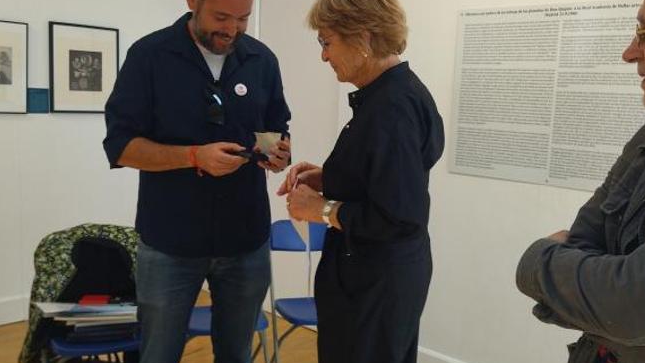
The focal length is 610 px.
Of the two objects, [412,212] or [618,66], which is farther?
[618,66]

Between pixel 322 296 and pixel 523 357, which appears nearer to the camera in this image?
pixel 322 296

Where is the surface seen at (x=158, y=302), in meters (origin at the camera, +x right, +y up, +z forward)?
(-0.55, -0.41, 2.08)

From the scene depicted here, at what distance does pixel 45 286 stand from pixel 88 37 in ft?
7.16

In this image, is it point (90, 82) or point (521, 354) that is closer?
point (521, 354)

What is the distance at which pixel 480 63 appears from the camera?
3074 mm

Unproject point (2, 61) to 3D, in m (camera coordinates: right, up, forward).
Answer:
(-2.03, 0.76, 3.91)

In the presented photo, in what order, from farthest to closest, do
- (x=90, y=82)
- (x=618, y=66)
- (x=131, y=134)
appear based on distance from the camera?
(x=90, y=82), (x=618, y=66), (x=131, y=134)

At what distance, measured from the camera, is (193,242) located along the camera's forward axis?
207cm

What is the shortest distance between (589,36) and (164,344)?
7.17 ft

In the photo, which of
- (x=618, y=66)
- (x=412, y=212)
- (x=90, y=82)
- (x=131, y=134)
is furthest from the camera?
(x=90, y=82)

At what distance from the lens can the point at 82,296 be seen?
279 cm

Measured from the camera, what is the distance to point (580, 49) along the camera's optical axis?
2695 mm

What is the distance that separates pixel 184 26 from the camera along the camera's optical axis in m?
2.11

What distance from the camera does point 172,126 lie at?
2.05m

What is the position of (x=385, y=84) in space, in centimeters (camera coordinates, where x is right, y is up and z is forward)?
(17, 27, 166)

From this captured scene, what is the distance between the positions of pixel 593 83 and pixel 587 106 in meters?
0.10

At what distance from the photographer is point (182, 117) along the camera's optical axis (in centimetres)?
206

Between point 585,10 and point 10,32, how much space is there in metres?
3.40

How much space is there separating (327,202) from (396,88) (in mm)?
377

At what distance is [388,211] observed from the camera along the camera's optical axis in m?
1.57

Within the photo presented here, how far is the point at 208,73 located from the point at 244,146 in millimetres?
285

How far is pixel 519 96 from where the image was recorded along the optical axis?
2940 mm
